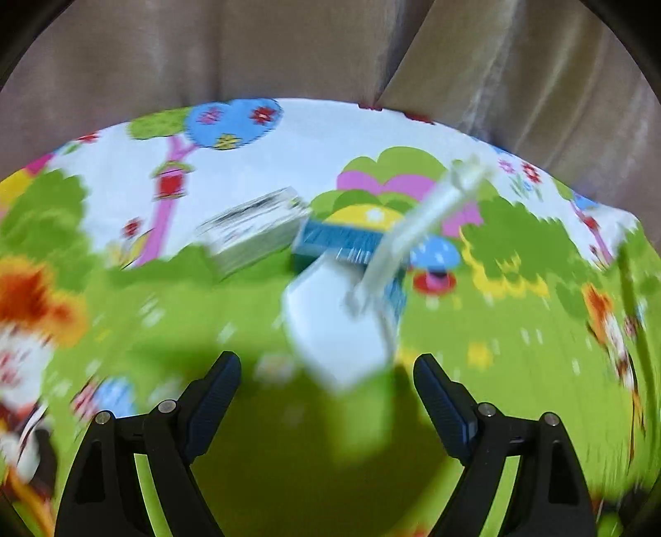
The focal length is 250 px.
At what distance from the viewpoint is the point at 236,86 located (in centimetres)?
19.3

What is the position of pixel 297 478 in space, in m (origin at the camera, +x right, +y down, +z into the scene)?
(-0.013, 0.088, 0.091)

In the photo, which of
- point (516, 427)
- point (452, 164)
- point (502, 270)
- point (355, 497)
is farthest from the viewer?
point (452, 164)

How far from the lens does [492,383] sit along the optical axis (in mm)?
124

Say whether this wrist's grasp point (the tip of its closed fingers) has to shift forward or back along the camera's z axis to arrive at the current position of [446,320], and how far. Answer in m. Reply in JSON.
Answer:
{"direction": "forward", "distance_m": 0.020}

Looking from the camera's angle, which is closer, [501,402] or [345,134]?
[501,402]

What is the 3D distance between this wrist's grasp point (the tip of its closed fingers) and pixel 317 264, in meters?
0.047

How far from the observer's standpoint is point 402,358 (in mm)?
132

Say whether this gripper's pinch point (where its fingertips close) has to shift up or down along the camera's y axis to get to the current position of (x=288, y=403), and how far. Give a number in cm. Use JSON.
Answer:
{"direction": "down", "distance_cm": 2.3}

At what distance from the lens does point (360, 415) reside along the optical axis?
4.40 inches

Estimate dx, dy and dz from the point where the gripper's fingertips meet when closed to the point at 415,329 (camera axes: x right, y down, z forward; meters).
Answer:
(0.054, -0.008, 0.014)

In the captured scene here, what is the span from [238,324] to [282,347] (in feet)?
0.094

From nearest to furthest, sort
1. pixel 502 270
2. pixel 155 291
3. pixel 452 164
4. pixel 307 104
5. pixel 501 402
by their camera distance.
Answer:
pixel 501 402 < pixel 155 291 < pixel 502 270 < pixel 307 104 < pixel 452 164

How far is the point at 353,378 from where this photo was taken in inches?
4.59

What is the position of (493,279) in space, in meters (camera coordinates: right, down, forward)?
(0.137, -0.005, 0.177)

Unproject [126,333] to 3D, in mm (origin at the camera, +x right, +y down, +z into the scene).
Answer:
(-123, 30, 119)

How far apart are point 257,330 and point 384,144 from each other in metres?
0.210

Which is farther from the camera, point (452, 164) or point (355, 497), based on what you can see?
point (452, 164)

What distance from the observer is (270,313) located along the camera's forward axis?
14.2 centimetres

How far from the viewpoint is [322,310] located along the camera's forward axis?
129 mm

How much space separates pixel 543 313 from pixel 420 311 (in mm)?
130

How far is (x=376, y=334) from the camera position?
116 mm

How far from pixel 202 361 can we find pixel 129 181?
18.6 centimetres

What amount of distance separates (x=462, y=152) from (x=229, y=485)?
0.352 meters

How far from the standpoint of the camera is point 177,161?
7.34 inches

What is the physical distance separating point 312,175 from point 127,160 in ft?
0.622
